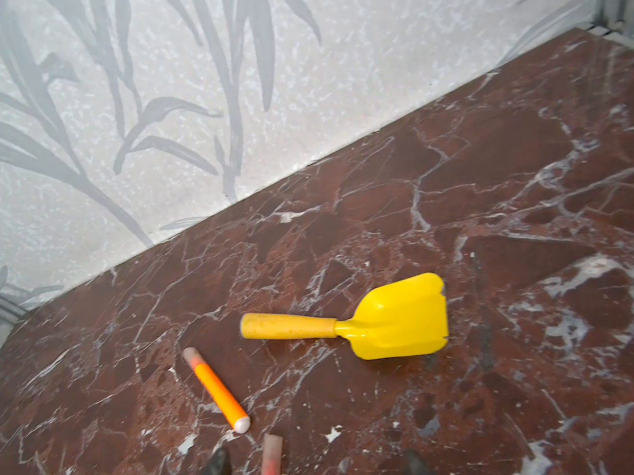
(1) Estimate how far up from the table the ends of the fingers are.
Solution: approximately 6.5 inches
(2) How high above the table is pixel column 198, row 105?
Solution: approximately 5.5 inches
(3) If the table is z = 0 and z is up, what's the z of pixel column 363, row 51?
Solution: approximately 3.4 inches
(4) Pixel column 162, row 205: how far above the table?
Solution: approximately 1.5 inches
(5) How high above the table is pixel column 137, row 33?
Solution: approximately 9.6 inches
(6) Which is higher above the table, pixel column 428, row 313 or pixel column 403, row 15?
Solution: pixel column 403, row 15
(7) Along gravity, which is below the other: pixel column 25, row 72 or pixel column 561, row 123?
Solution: pixel column 561, row 123
